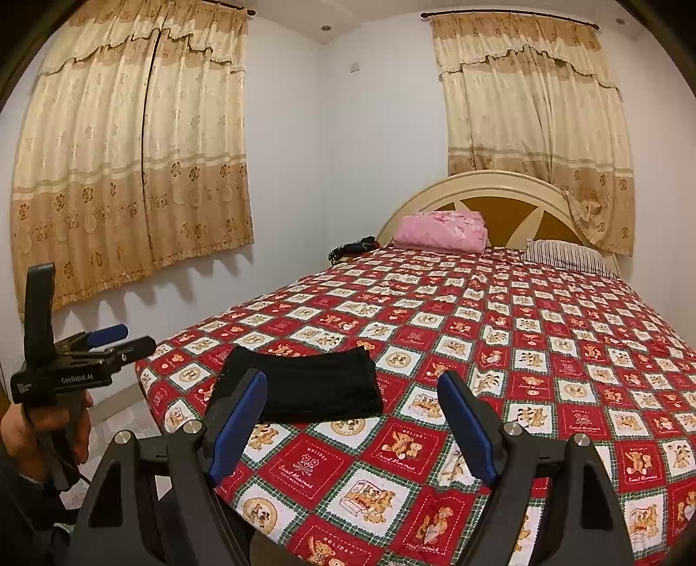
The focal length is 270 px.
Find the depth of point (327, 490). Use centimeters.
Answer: That's 25.2 centimeters.
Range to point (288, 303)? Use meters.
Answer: Somewhere near 0.836 meters.
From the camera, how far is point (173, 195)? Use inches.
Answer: Point (173, 195) sits about 42.8 inches away.
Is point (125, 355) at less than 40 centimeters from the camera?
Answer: Yes.
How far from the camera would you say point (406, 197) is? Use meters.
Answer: The depth is 1.931 meters.
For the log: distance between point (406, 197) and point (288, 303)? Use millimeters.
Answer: Roughly 1496 millimeters in a straight line.
